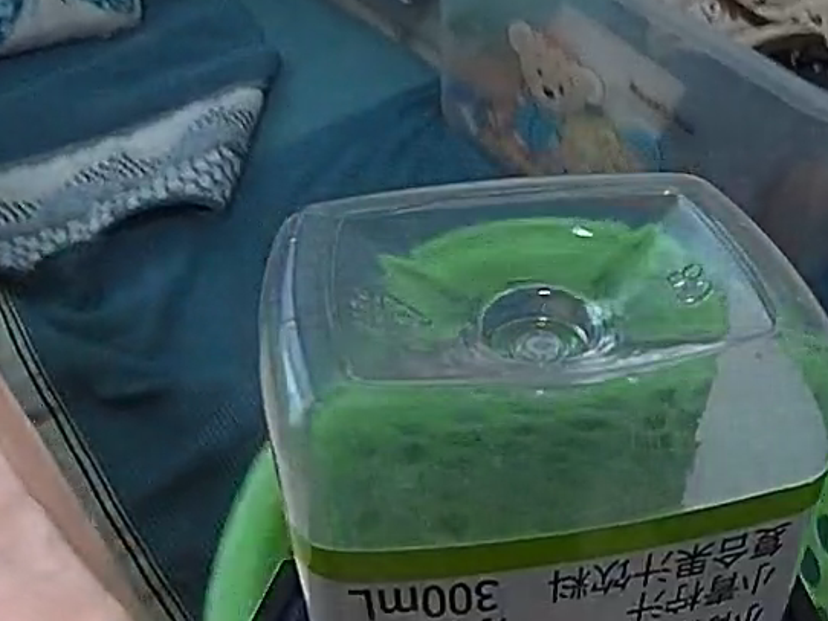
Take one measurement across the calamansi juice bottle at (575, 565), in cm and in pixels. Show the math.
Actual size ≈ 4.7 cm
Opposite edges: (309, 604), (800, 534)
Size in the image = √((800 − 309)² + (604 − 534)²) = 496 px
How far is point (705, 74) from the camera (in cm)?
61.8
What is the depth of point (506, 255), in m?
0.094
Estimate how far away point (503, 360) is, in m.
0.080
